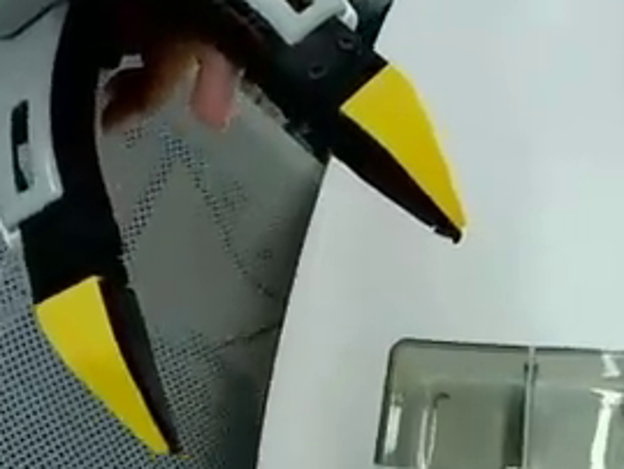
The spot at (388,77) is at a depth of 0.125 m.
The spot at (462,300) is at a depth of 0.243 m.
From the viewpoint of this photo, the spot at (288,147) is 0.324 m away.
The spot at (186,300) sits 0.283 m from the camera.
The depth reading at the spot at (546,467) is 0.179 m.
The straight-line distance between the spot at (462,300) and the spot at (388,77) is 0.153 m.
